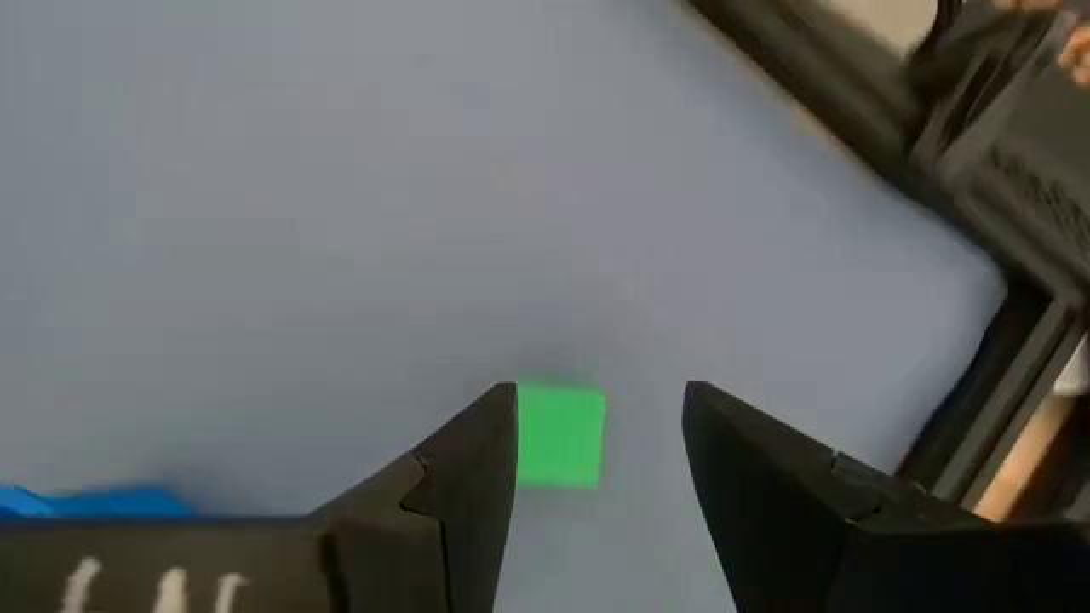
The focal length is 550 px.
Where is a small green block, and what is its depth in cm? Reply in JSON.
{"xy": [559, 433], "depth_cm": 15.4}
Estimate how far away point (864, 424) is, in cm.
20.3
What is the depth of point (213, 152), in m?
0.171
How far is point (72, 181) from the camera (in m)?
0.165
